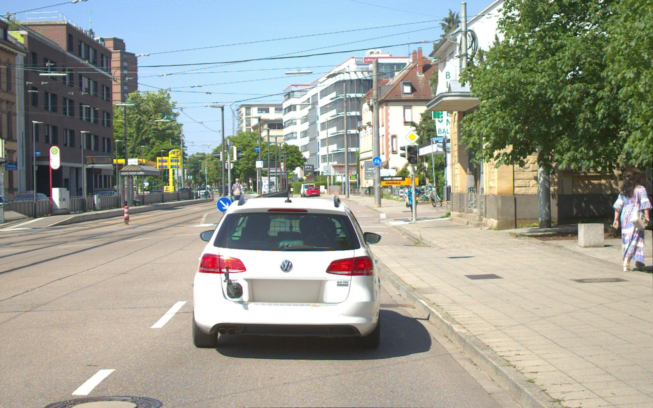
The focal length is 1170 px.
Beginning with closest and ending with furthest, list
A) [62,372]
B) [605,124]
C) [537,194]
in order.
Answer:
[62,372] → [605,124] → [537,194]

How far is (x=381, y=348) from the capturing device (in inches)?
414

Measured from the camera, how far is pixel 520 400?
8474 mm

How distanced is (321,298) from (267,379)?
941mm

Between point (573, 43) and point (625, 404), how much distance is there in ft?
67.0

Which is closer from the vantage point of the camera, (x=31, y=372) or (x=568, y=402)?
(x=568, y=402)

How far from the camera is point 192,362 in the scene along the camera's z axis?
1027 centimetres

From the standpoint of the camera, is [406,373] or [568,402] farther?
[406,373]

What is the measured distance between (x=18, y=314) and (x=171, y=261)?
32.0 feet

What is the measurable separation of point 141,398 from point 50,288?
408 inches

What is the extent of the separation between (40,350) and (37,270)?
462 inches

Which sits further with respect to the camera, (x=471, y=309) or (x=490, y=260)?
(x=490, y=260)

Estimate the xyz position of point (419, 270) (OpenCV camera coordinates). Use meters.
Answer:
(1.68, 1.24, 20.52)

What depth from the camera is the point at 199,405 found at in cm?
829

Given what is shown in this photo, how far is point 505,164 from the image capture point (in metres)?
35.5

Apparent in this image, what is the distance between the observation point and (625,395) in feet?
25.9

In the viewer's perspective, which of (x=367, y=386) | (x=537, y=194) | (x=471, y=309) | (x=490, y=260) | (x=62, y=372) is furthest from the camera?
(x=537, y=194)

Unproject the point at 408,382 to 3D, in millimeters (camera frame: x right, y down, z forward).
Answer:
(668, 1443, 9279)

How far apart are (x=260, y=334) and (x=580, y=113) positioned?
2101cm

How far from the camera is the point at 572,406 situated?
7.68m

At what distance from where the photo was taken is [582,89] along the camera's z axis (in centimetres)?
2689

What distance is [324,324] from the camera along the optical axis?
9.71 m

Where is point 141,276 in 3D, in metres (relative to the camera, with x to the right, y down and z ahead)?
(-3.21, 1.35, 20.49)
